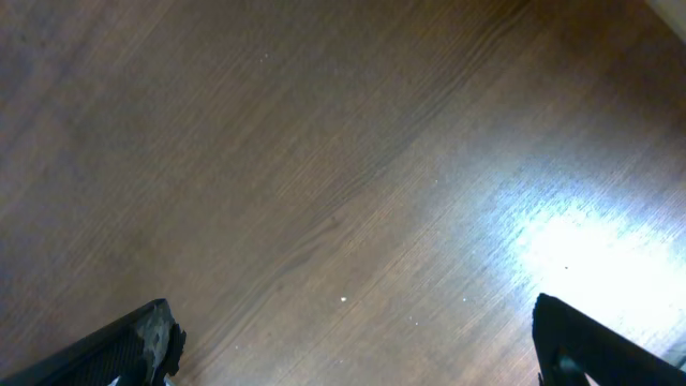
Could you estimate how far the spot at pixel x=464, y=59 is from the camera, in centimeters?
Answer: 35.2
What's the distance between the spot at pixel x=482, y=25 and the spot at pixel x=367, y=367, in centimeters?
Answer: 38.4
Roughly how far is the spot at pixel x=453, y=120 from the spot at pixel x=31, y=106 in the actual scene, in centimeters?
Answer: 43.7
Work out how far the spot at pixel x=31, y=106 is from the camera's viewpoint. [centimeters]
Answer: 35.6
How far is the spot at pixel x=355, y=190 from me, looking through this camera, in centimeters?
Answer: 36.6
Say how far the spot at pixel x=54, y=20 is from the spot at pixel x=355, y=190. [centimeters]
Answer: 34.9
